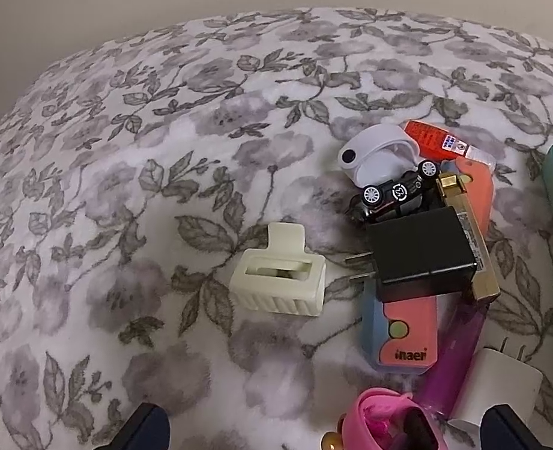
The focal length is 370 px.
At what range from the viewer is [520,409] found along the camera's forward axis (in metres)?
0.137

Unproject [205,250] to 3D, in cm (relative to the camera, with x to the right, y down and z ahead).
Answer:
(-5.1, 1.7, 26.2)

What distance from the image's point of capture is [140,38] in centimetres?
57.2

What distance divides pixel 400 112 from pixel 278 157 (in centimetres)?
11.7

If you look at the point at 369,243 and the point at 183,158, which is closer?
the point at 369,243

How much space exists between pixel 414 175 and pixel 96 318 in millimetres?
247

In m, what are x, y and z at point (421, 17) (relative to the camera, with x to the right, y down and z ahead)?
(0.186, -0.303, 0.431)

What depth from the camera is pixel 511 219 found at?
22.9 centimetres

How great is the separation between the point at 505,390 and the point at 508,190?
0.529ft

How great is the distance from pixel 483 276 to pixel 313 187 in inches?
5.58

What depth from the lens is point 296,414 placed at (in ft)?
0.603

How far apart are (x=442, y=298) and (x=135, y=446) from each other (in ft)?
0.624

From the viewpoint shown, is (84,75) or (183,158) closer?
(183,158)

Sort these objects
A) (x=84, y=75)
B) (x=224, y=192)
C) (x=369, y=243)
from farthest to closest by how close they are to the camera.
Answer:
(x=84, y=75), (x=224, y=192), (x=369, y=243)

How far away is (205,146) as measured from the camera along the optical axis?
33.0 cm

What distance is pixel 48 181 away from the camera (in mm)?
373

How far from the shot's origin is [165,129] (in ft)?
1.132

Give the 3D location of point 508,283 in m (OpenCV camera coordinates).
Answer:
(0.149, 0.032, 0.202)

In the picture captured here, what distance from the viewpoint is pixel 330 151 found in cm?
29.6

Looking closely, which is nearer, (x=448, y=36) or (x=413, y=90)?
(x=413, y=90)

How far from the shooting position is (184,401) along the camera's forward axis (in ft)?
0.658

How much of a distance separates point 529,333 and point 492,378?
5.7cm

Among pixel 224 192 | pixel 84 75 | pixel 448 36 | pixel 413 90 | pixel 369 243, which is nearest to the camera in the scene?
pixel 369 243
